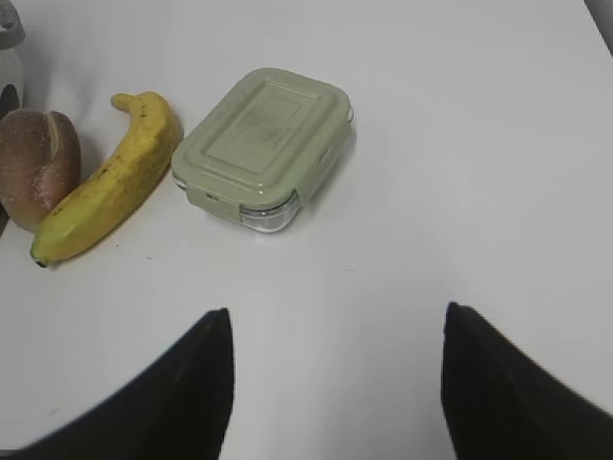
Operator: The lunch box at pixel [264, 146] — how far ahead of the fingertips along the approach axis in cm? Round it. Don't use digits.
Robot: twenty-nine centimetres
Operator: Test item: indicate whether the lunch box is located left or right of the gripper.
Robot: left
